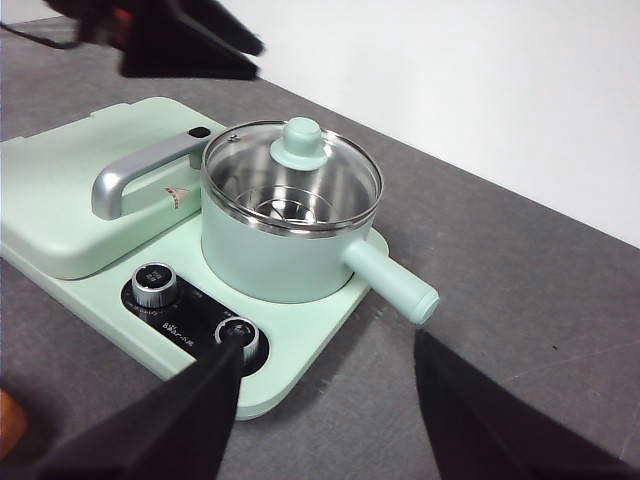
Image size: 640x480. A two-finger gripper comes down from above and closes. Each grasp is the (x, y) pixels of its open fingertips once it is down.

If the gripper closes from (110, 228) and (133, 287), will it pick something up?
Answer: No

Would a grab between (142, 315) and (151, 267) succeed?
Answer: Yes

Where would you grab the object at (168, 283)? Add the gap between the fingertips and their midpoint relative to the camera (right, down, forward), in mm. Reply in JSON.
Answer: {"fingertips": [[127, 303], [181, 279]], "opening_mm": 46, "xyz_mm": [-140, 43, 367]}

